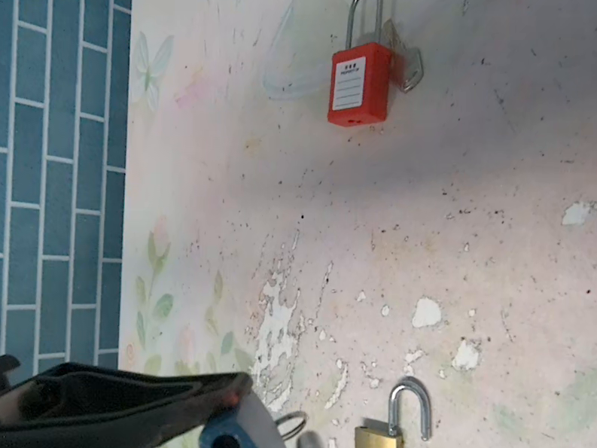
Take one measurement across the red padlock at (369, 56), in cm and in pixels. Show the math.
Physical span ≈ 3.9 cm
Edge pixels: (339, 52), (395, 61)
Span in the image = sqrt((395 - 339)^2 + (61 - 52)^2) = 57 px
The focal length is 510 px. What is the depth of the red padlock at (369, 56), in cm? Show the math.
Distance from the camera = focal length * physical span / span in the image = 510 * 3.9 / 57 = 34.9 cm
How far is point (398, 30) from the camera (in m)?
0.343
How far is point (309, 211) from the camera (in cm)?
40.7
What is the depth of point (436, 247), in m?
0.317
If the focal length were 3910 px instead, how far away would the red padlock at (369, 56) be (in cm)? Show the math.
Distance from the camera = focal length * physical span / span in the image = 3910 * 3.9 / 57 = 267.5 cm
